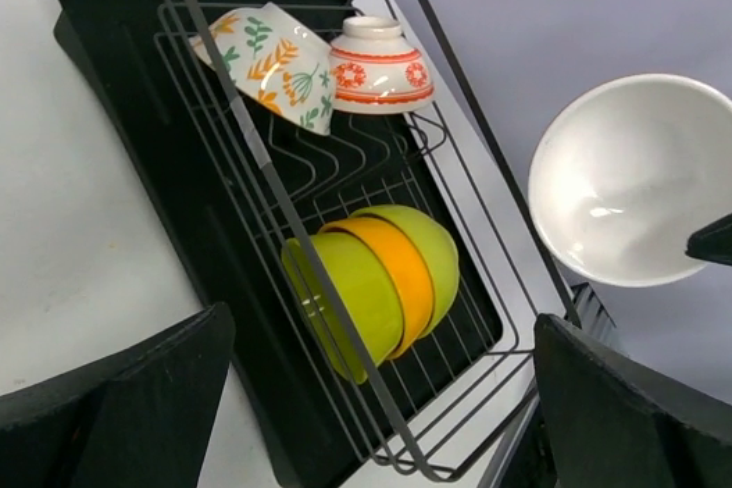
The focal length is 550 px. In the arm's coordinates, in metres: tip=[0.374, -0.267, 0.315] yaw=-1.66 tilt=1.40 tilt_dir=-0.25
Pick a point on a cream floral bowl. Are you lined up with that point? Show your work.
Cream floral bowl: at (274, 56)
Spot straight below the gripper: (92, 435)
Gap right in the picture ≈ 0.018 m
Gap up in the picture ≈ 0.227 m
Picture right, in the arm's axes = (cos(yaw), sin(yaw)) = (cos(-1.66), sin(-1.66)) = (-0.089, -0.996)
Picture up, in the arm's axes = (-sin(yaw), cos(yaw)) = (0.996, -0.089)
Move = gap right × picture right + gap up × picture up = 0.018 × (-0.089, -0.996) + 0.227 × (0.996, -0.089) = (0.224, -0.038) m
Goal = tip + move = (0.374, -0.267) + (0.224, -0.038) = (0.598, -0.305) m
Distance to move = √(0.224² + (-0.038)²) = 0.227 m
Lined up (within 0.02 m)? 0.227 ≥ 0.02, so no
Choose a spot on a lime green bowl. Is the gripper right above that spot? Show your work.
Lime green bowl: at (425, 232)
Spot straight below the gripper: (92, 435)
Gap right in the picture ≈ 0.151 m
Gap up in the picture ≈ 0.142 m
Picture right, in the arm's axes = (cos(yaw), sin(yaw)) = (cos(-1.66), sin(-1.66)) = (-0.089, -0.996)
Picture up, in the arm's axes = (-sin(yaw), cos(yaw)) = (0.996, -0.089)
Move = gap right × picture right + gap up × picture up = 0.151 × (-0.089, -0.996) + 0.142 × (0.996, -0.089) = (0.128, -0.163) m
Goal = tip + move = (0.374, -0.267) + (0.128, -0.163) = (0.502, -0.430) m
Distance to move = √(0.128² + (-0.163)²) = 0.207 m
Lined up (within 0.02 m)? 0.207 ≥ 0.02, so no
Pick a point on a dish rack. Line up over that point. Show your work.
Dish rack: at (281, 192)
Spot straight below the gripper: (92, 435)
Gap right in the picture ≈ 0.037 m
Gap up in the picture ≈ 0.131 m
Picture right, in the arm's axes = (cos(yaw), sin(yaw)) = (cos(-1.66), sin(-1.66)) = (-0.089, -0.996)
Picture up, in the arm's axes = (-sin(yaw), cos(yaw)) = (0.996, -0.089)
Move = gap right × picture right + gap up × picture up = 0.037 × (-0.089, -0.996) + 0.131 × (0.996, -0.089) = (0.127, -0.049) m
Goal = tip + move = (0.374, -0.267) + (0.127, -0.049) = (0.501, -0.316) m
Distance to move = √(0.127² + (-0.049)²) = 0.136 m
Lined up before moving (within 0.02 m)? 0.136 ≥ 0.02, so no
